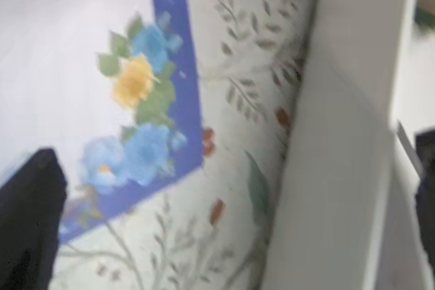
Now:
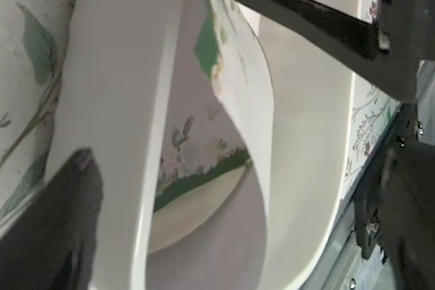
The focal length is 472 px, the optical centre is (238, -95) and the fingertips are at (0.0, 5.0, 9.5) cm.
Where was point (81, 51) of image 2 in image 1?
[293, 201]
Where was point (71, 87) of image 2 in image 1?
[283, 233]
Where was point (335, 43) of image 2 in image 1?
out of view
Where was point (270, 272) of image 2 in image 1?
out of view
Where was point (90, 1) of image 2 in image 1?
[301, 157]
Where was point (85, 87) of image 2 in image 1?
[297, 236]
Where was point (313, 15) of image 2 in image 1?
out of view
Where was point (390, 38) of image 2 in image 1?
out of view
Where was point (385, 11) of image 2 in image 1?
out of view
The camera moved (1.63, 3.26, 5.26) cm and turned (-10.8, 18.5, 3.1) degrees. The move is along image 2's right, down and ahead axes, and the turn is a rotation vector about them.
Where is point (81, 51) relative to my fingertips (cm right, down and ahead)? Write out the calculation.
Same point in image 1: (293, 201)
Lens distortion: small
Without the rotation = (293, 201) rotated by (10.8, -18.5, -3.1) degrees = (153, 92)
Parallax in x = 153 - 81 = 72 px
Pixels from centre = 153 - 238 = -85 px
Depth = (focal length * move right - pixels from centre * move ahead) / parallax = (472 * 1.63 - (-85) * 5.26) / 72 = (769.36 - (-447.1)) / 72 = 1216.46 / 72 = 16.9 cm
Right of the camera ≈ -5.6 cm
Down from the camera ≈ 4.9 cm
Offset = (right, down, depth) - fingertips = (-5.6, 4.9, 16.9) - (0.0, 5.0, 9.5) = (-5.6, -0.1, 7.4) cm
If I closed now, would that point be between the fingertips? no
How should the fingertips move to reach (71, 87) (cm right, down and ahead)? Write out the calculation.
Same point in image 1: (283, 233)
Lens distortion: small
Without the rotation = (283, 233) rotated by (10.8, -18.5, -3.1) degrees = (146, 120)
Parallax in x = 146 - 71 = 75 px
Pixels from centre = 146 - 238 = -92 px
Depth = (focal length * move right - pixels from centre * move ahead) / parallax = (472 * 1.63 - (-92) * 5.26) / 75 = (769.36 - (-483.92)) / 75 = 1253.28 / 75 = 16.7 cm
Right of the camera ≈ -5.9 cm
Down from the camera ≈ 6.0 cm
Offset = (right, down, depth) - fingertips = (-5.9, 6.0, 16.7) - (0.0, 5.0, 9.5) = (-5.9, 1.0, 7.2) cm
If I closed now, would that point be between the fingertips? no
